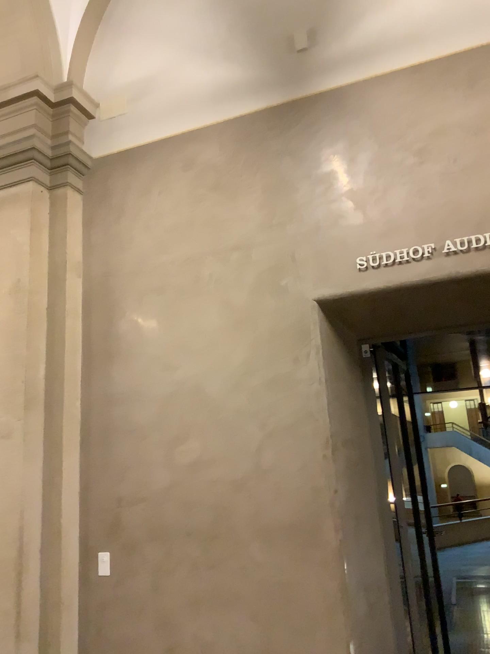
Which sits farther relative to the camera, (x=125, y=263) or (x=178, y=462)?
(x=125, y=263)

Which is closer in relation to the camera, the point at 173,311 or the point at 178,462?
the point at 178,462

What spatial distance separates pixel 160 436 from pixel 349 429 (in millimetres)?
1267

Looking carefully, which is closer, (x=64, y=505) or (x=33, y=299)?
(x=64, y=505)

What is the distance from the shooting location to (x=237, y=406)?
355 centimetres

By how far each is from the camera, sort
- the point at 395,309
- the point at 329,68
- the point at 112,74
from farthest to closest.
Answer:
the point at 112,74 > the point at 329,68 > the point at 395,309

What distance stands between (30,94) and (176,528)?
349 centimetres

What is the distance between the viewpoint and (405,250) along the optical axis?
3.36m

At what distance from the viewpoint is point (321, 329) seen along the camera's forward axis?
347 cm

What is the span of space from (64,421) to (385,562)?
7.81ft

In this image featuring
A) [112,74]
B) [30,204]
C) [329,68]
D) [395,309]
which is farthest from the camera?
[112,74]

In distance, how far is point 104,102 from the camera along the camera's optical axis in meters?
4.53

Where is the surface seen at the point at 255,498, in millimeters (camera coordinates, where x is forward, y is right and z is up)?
(3367, 70, -1104)

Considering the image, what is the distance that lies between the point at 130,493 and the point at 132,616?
75 cm

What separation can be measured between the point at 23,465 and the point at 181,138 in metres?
2.64

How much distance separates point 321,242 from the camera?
358cm

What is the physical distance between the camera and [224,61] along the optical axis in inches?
165

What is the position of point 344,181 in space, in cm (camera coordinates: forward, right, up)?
(361, 67, 92)

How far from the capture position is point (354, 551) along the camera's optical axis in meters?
3.31

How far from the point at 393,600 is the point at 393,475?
0.94m

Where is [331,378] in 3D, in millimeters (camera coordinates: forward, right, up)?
(3461, 560, -370)

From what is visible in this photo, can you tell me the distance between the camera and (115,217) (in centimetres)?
424

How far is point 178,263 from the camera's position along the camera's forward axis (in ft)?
12.9
